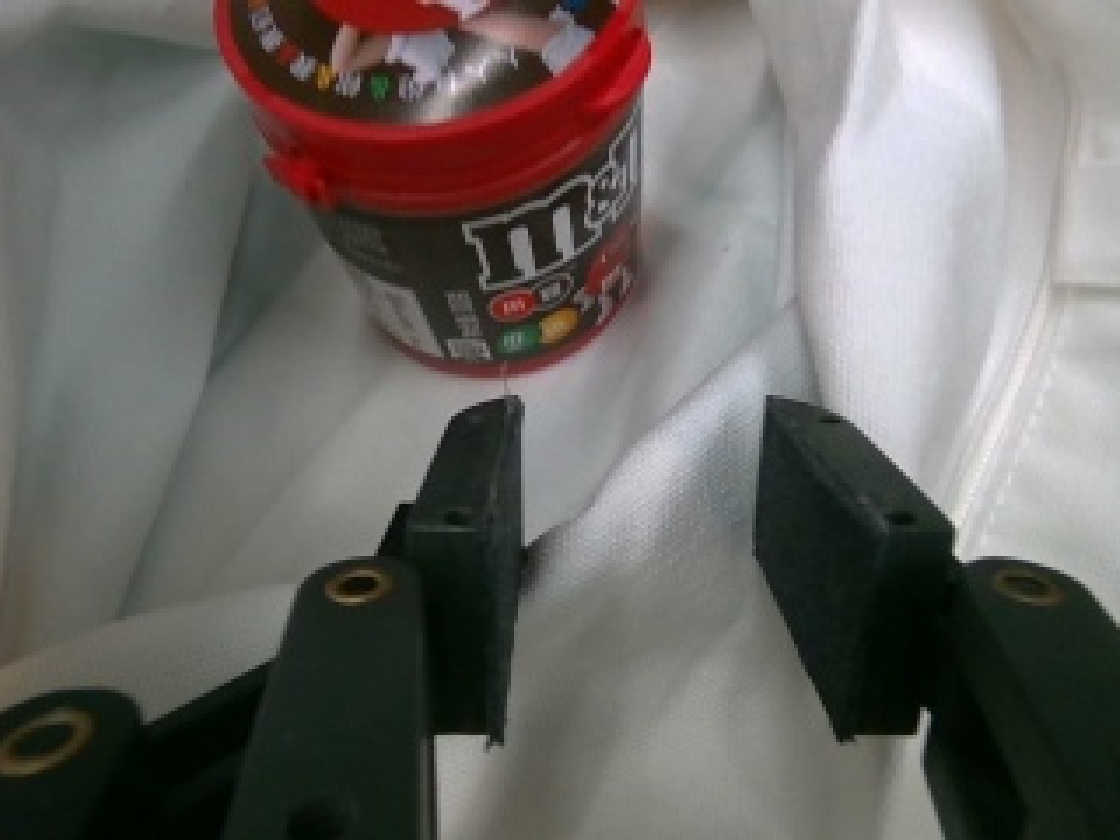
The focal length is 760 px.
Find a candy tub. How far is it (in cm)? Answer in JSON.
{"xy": [453, 166], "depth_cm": 10.5}
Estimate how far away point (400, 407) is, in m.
0.163
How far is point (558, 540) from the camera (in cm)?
10.5
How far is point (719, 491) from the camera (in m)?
0.108
